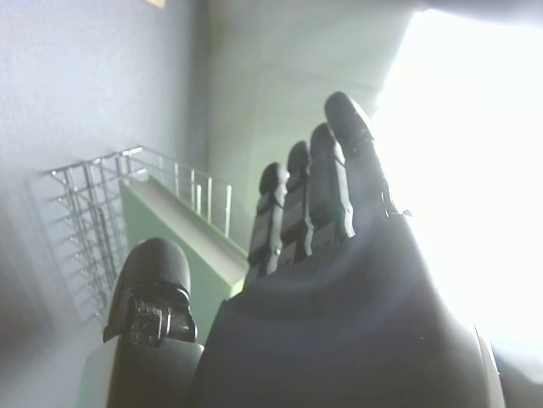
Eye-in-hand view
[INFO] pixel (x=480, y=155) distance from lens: 41.7 centimeters
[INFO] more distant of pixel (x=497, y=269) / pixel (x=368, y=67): Pixel (x=497, y=269)
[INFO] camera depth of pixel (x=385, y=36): 37.7 centimeters
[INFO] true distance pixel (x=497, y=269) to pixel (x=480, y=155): 24.7 centimeters
